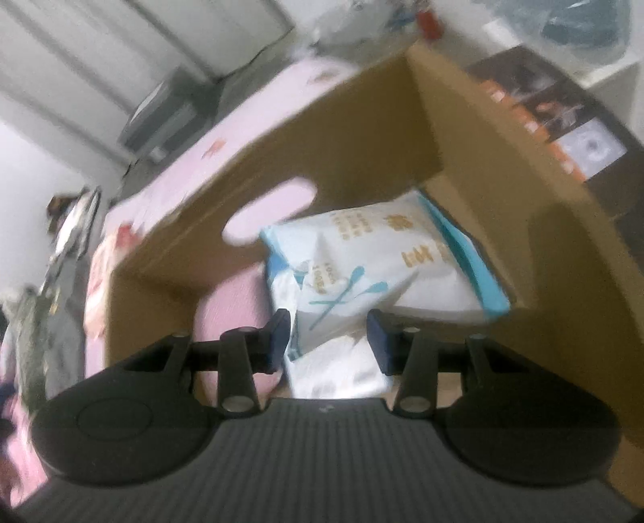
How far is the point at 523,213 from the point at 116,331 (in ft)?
0.91

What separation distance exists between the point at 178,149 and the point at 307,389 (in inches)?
75.59

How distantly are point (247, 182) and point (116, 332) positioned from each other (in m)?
0.16

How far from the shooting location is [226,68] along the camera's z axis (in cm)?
186.3

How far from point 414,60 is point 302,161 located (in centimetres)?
9.0

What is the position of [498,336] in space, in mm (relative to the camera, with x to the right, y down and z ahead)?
(106, 57, 160)

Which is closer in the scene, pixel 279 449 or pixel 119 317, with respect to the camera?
pixel 279 449

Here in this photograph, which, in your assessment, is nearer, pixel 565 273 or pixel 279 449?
pixel 279 449

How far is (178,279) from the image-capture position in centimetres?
24.1

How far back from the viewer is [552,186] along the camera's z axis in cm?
7.4

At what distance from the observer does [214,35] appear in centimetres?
161.4

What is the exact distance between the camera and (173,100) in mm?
1386

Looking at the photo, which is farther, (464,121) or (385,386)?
(385,386)

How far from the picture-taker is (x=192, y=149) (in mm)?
504

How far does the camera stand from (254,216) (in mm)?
215

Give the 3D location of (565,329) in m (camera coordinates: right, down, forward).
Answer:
(0.116, 0.041, 0.109)

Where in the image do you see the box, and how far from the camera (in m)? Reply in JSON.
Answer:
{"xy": [342, 133], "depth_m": 0.169}

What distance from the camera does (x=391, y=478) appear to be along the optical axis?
0.04m
